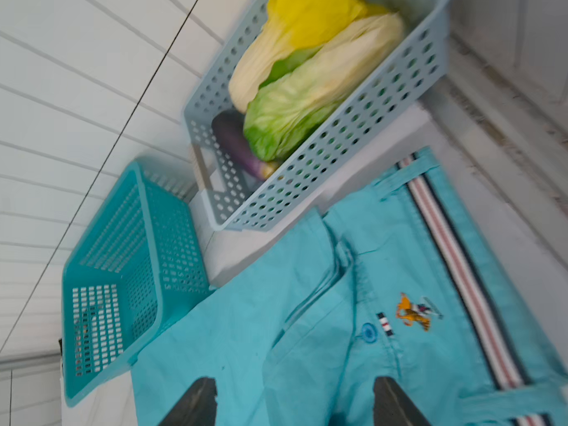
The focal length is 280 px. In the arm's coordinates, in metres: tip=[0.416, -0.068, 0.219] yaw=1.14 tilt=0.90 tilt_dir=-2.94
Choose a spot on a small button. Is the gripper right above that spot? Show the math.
Small button: pixel (368, 331)
Spot straight below the gripper: (416, 342)
Offset right in the image ~ -0.043 m
Offset up in the image ~ 0.005 m
Image right, in the arm's axes = (cos(yaw), sin(yaw)) = (cos(1.14), sin(1.14)) = (0.418, 0.909)
Image up, in the arm's axes = (-sin(yaw), cos(yaw)) = (-0.909, 0.418)
Move = offset right * image right + offset up * image up = -0.043 * (0.418, 0.909) + 0.005 * (-0.909, 0.418) = (-0.023, -0.037) m
Goal = tip + move = (0.416, -0.068) + (-0.023, -0.037) = (0.393, -0.105) m
Length of the move = sqrt((-0.023)**2 + (-0.037)**2) = 0.044 m
Lined up (within 0.02 m)? 0.044 >= 0.02, so no
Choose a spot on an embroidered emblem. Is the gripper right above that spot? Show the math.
Embroidered emblem: pixel (415, 311)
Spot straight below the gripper: (416, 342)
Offset right in the image ~ 0.001 m
Offset up in the image ~ 0.021 m
Image right, in the arm's axes = (cos(yaw), sin(yaw)) = (cos(1.14), sin(1.14)) = (0.418, 0.909)
Image up, in the arm's axes = (-sin(yaw), cos(yaw)) = (-0.909, 0.418)
Move = offset right * image right + offset up * image up = 0.001 * (0.418, 0.909) + 0.021 * (-0.909, 0.418) = (-0.019, 0.010) m
Goal = tip + move = (0.416, -0.068) + (-0.019, 0.010) = (0.397, -0.058) m
Length of the move = sqrt((-0.019)**2 + 0.010**2) = 0.021 m
Lined up (within 0.02 m)? 0.021 >= 0.02, so no
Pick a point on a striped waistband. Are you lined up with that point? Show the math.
Striped waistband: pixel (461, 278)
Spot straight below the gripper: (416, 342)
Offset right in the image ~ 0.037 m
Offset up in the image ~ 0.044 m
Image right, in the arm's axes = (cos(yaw), sin(yaw)) = (cos(1.14), sin(1.14)) = (0.418, 0.909)
Image up, in the arm's axes = (-sin(yaw), cos(yaw)) = (-0.909, 0.418)
Move = offset right * image right + offset up * image up = 0.037 * (0.418, 0.909) + 0.044 * (-0.909, 0.418) = (-0.025, 0.052) m
Goal = tip + move = (0.416, -0.068) + (-0.025, 0.052) = (0.391, -0.016) m
Length of the move = sqrt((-0.025)**2 + 0.052**2) = 0.058 m
Lined up (within 0.02 m)? 0.058 >= 0.02, so no
